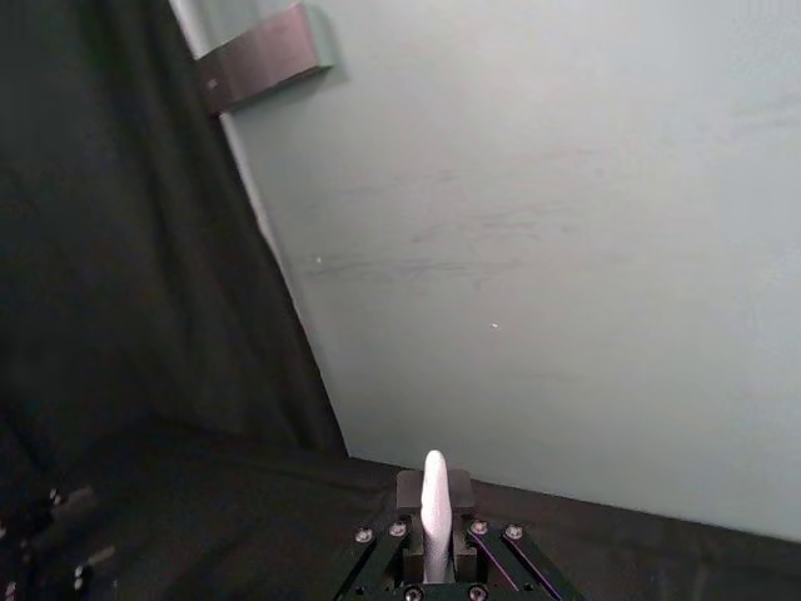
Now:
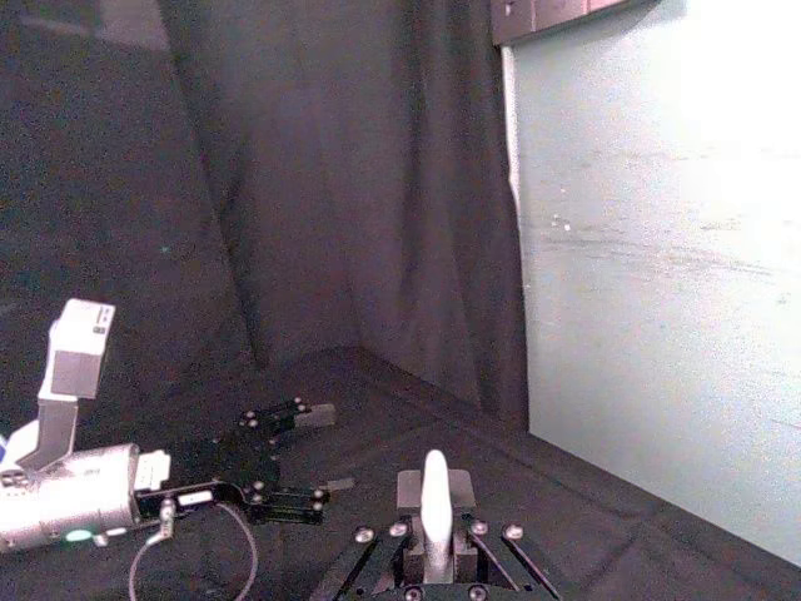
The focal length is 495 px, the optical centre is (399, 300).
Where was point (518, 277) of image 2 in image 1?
[292, 312]
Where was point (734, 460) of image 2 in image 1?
[488, 416]
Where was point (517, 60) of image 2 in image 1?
[238, 124]
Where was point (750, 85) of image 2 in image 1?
[407, 130]
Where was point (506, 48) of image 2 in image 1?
[225, 114]
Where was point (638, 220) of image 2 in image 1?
[369, 244]
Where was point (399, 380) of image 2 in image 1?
[193, 439]
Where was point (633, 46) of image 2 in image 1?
[323, 106]
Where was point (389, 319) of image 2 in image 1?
[180, 383]
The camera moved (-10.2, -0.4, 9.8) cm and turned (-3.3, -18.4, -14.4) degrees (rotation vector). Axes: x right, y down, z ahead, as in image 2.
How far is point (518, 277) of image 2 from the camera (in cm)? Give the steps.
Match in image 1: (292, 312)
Lens distortion: small
Without the rotation = (292, 312) rotated by (3.3, 18.4, 14.4) degrees = (455, 277)
Disparity in x = 455 - 518 = -63 px
Pixels from centre = 455 - 399 = 56 px
Depth = (focal length · move right - pixels from centre · move ahead) / disparity = (495 · (-10.2) - 56 · 9.8) / (-63) = (-5049 - 548.8) / (-63) = -5597.8 / (-63) = 88.9 cm
